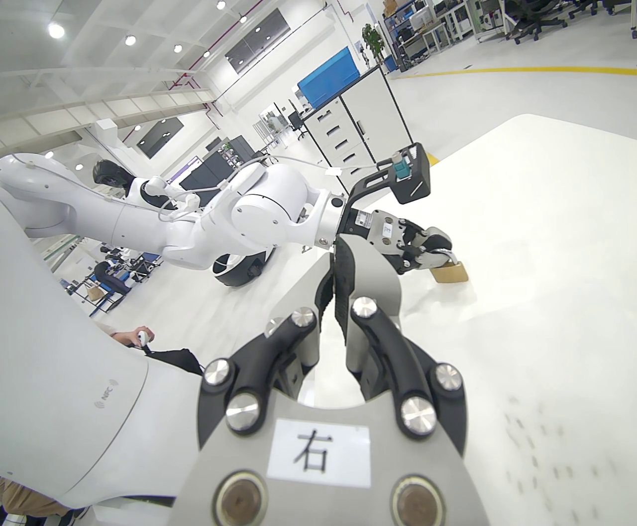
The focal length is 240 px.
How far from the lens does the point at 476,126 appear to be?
2.166 metres

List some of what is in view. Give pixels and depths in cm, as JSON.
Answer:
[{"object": "lock", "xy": [448, 272], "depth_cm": 33.8}]

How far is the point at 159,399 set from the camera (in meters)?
0.345

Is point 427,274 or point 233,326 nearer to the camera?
point 427,274

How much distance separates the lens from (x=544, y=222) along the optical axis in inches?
12.63

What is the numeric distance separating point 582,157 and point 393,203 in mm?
338

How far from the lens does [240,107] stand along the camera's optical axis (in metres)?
5.645

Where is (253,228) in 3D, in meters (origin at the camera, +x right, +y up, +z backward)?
(-0.092, 0.027, -0.314)

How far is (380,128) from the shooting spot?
1.970m

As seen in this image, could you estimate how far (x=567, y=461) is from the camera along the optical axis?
0.162m

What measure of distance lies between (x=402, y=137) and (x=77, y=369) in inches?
90.11

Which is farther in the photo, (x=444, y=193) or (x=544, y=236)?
(x=444, y=193)

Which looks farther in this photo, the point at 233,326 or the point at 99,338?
the point at 233,326

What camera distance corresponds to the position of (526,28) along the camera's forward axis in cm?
308.4

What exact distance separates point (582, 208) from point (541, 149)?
0.183 meters

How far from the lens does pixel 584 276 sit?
24.7 cm

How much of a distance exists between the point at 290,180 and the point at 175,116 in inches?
263.76

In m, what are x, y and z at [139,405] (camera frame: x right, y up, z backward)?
(-0.269, -0.226, -0.319)
